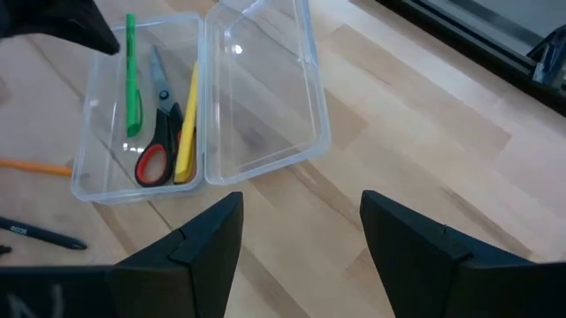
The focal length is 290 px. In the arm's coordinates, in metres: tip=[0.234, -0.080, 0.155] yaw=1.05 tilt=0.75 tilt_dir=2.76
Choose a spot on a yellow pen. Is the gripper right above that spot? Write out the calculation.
Yellow pen: pixel (186, 163)
Going straight down, the gripper lands at: (316, 247)
Error right in the picture ≈ -0.126 m
Error up in the picture ≈ 0.080 m
Picture right, in the arm's axes = (cos(yaw), sin(yaw)) = (cos(1.05), sin(1.05)) = (0.498, 0.867)
Picture up, in the arm's axes = (-sin(yaw), cos(yaw)) = (-0.867, 0.498)
Move = error right · picture right + error up · picture up = -0.126 · (0.498, 0.867) + 0.080 · (-0.867, 0.498) = (-0.132, -0.069) m
Goal = tip + move = (0.234, -0.080) + (-0.132, -0.069) = (0.102, -0.149) m
Length of the move = √((-0.132)² + (-0.069)²) = 0.149 m
Lined up (within 0.02 m)? 0.149 ≥ 0.02, so no
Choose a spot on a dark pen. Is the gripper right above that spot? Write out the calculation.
Dark pen: pixel (12, 225)
Going straight down, the gripper lands at: (316, 247)
Error right in the picture ≈ -0.305 m
Error up in the picture ≈ 0.020 m
Picture right, in the arm's axes = (cos(yaw), sin(yaw)) = (cos(1.05), sin(1.05)) = (0.498, 0.867)
Picture up, in the arm's axes = (-sin(yaw), cos(yaw)) = (-0.867, 0.498)
Move = error right · picture right + error up · picture up = -0.305 · (0.498, 0.867) + 0.020 · (-0.867, 0.498) = (-0.169, -0.254) m
Goal = tip + move = (0.234, -0.080) + (-0.169, -0.254) = (0.065, -0.334) m
Length of the move = √((-0.169)² + (-0.254)²) = 0.305 m
Lined up (within 0.02 m)? 0.305 ≥ 0.02, so no
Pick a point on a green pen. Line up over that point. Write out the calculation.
Green pen: pixel (134, 109)
Going straight down, the gripper lands at: (316, 247)
Error right in the picture ≈ -0.197 m
Error up in the picture ≈ 0.148 m
Picture right, in the arm's axes = (cos(yaw), sin(yaw)) = (cos(1.05), sin(1.05)) = (0.498, 0.867)
Picture up, in the arm's axes = (-sin(yaw), cos(yaw)) = (-0.867, 0.498)
Move = error right · picture right + error up · picture up = -0.197 · (0.498, 0.867) + 0.148 · (-0.867, 0.498) = (-0.226, -0.097) m
Goal = tip + move = (0.234, -0.080) + (-0.226, -0.097) = (0.008, -0.177) m
Length of the move = √((-0.226)² + (-0.097)²) = 0.246 m
Lined up to begin with (within 0.02 m)? 0.246 ≥ 0.02, so no
